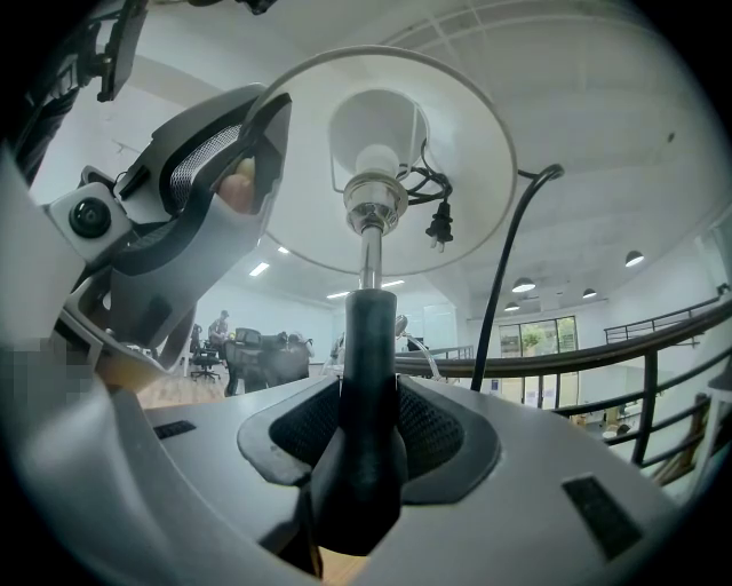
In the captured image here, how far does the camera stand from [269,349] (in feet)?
4.58

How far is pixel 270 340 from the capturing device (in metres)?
1.49

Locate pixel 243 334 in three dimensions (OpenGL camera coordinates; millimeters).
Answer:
(-1246, -425, -1496)

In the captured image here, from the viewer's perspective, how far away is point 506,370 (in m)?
0.53

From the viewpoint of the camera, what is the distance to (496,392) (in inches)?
211.21

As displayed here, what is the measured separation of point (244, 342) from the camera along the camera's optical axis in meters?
1.44

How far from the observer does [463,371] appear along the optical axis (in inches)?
24.69

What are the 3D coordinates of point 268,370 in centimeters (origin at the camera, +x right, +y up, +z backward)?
(-80.8, -63.6, -123.3)

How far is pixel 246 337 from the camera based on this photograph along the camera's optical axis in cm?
147.7

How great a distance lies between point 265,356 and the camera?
1.31 m

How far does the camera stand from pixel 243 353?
138.5 cm

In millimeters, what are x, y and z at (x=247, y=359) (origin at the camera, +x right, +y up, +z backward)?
(-1116, -631, -1369)
